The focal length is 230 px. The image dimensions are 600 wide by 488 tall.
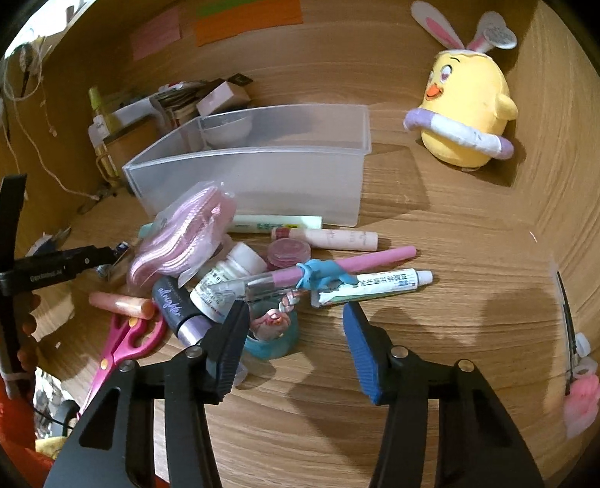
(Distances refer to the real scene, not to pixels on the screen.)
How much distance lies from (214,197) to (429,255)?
16.8 centimetres

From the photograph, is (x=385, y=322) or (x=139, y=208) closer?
(x=385, y=322)

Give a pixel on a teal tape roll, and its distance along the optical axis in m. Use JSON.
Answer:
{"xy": [274, 339], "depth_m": 0.120}

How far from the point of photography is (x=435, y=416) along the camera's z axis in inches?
3.44

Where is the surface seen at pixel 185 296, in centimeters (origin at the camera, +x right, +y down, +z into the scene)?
(-7.4, 3.3, 13.6)

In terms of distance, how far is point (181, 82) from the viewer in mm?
345

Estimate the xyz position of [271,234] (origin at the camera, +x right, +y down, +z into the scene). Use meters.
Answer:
(-0.023, -0.007, 0.187)

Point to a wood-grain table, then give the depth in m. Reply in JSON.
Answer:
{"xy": [431, 339], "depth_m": 0.123}

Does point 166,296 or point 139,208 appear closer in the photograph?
point 166,296

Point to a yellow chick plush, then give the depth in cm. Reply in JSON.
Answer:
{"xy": [466, 111], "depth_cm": 18.7}

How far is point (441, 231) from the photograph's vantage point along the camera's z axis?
0.187 m

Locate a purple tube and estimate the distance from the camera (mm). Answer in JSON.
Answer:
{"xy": [179, 305], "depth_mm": 130}

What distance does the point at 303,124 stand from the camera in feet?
0.949

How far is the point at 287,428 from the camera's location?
0.316ft

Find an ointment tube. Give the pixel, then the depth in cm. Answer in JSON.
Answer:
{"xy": [375, 288], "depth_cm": 14.3}

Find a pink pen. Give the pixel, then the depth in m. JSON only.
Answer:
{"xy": [356, 261], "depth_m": 0.158}

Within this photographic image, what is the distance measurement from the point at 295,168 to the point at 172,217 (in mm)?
111

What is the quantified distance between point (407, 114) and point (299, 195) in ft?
0.697

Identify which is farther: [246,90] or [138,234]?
[246,90]

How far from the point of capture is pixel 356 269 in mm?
158

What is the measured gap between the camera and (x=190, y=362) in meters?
0.066

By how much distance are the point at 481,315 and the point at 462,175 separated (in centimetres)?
21.5

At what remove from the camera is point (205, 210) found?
0.134 metres
